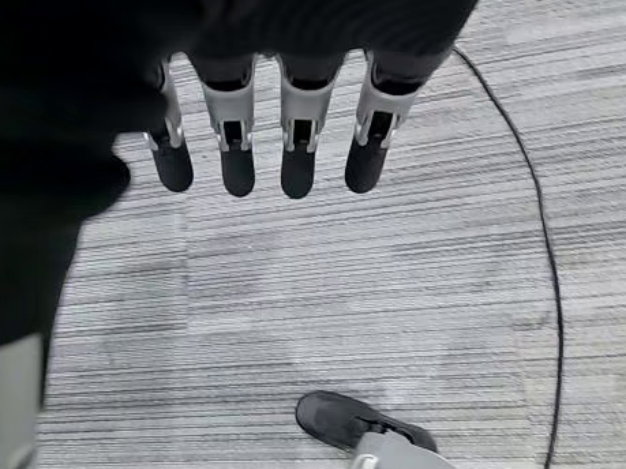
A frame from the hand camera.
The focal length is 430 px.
Question: I'd like the distance from the camera to the surface at column 465, row 368. Use inches. Return JSON.
Answer: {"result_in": 21.1}

Question: I'd like the distance from the camera to the surface at column 344, row 363. Use inches. Return JSON.
Answer: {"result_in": 21.4}

Question: I'd like the distance from the camera to the surface at column 497, row 445. Use inches. Return JSON.
Answer: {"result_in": 20.2}

